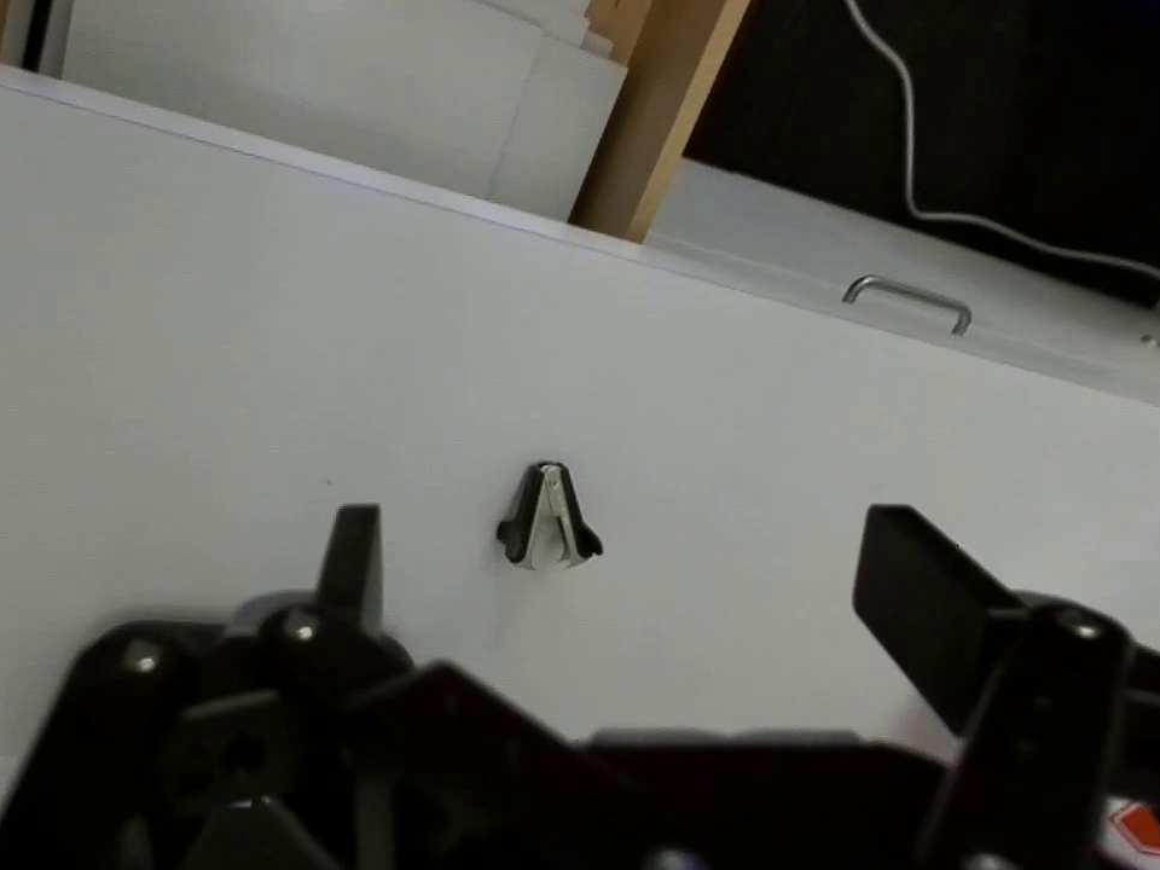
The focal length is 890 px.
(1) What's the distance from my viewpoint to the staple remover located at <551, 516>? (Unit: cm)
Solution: 45.6 centimeters
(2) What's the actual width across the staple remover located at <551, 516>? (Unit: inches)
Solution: 1.9 inches
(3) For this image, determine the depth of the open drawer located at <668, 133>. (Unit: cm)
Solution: 42.5 centimeters
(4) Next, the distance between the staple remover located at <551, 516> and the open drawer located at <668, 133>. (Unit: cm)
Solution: 19.6 centimeters
